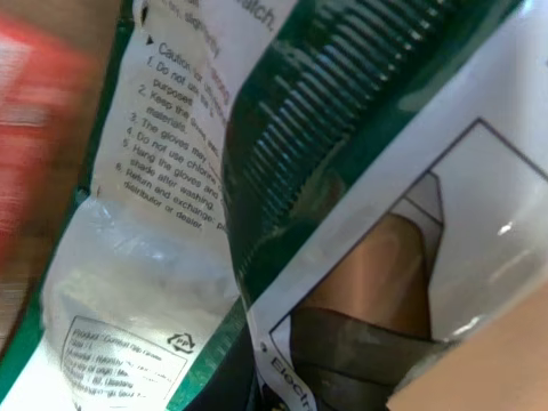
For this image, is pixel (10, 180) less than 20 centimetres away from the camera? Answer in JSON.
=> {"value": true}
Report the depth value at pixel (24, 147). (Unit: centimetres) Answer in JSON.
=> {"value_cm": 11.8}
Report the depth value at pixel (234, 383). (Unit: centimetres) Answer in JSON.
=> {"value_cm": 6.2}
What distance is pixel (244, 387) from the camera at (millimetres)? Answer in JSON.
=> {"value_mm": 62}
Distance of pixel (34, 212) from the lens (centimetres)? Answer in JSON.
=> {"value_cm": 11.9}
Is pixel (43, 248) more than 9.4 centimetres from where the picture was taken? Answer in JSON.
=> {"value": true}
